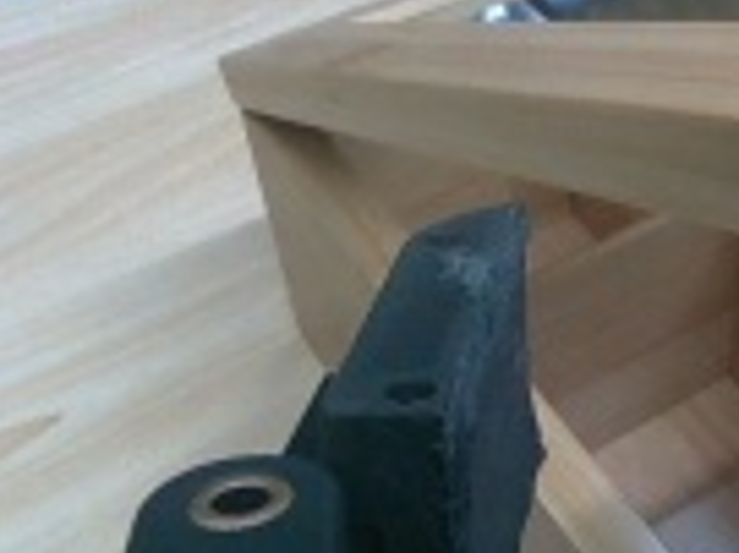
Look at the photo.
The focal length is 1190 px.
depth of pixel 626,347 25.3 centimeters
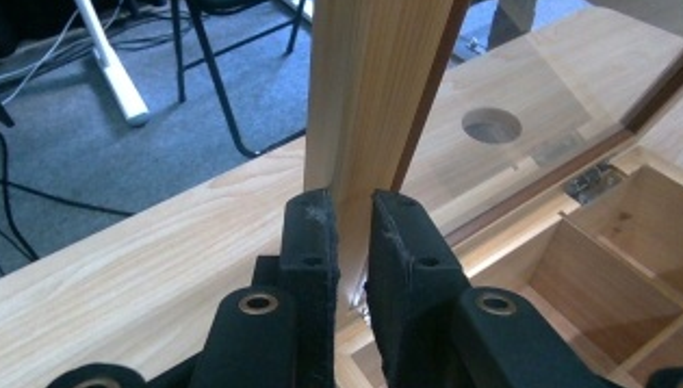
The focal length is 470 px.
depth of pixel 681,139 40.3 centimeters
